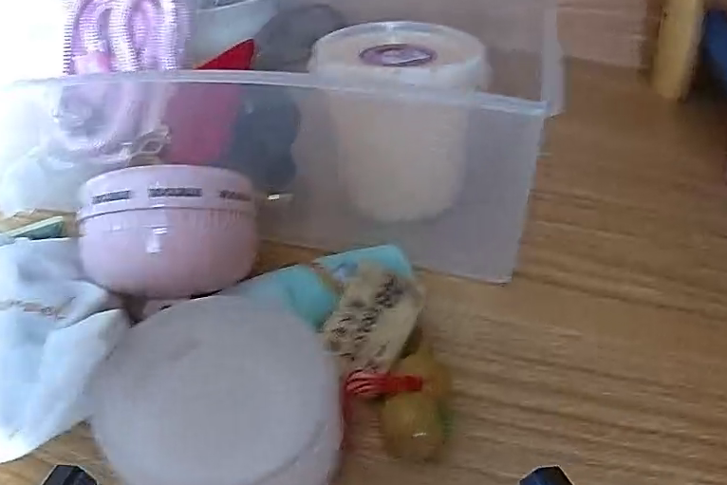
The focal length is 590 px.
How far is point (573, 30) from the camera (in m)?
0.35
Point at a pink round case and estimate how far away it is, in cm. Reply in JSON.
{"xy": [167, 232], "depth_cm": 17.3}
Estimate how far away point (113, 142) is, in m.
0.23
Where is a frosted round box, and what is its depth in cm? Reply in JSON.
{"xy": [218, 411], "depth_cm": 14.3}
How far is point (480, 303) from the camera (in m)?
0.20
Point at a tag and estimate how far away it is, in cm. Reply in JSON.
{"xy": [363, 298], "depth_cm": 18.5}
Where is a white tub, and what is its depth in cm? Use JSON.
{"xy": [399, 69], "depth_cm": 19.2}
